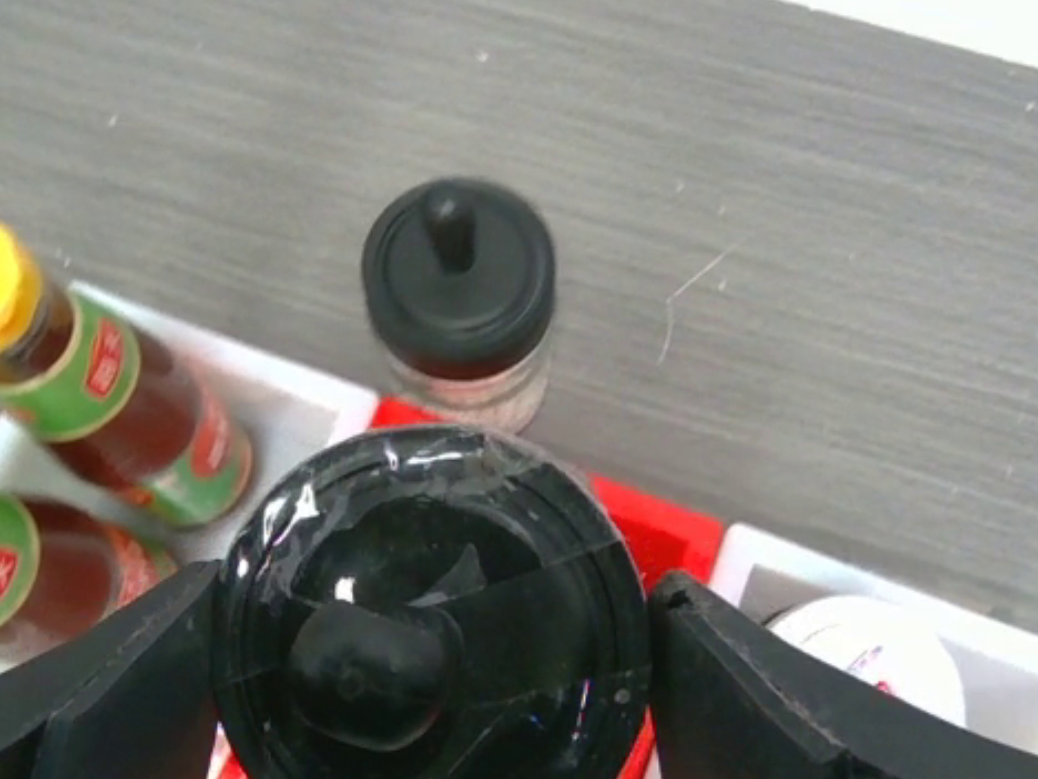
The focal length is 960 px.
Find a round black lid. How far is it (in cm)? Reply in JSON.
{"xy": [431, 638], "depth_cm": 12.7}
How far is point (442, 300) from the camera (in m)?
0.294
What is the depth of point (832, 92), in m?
0.426
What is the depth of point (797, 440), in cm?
39.0
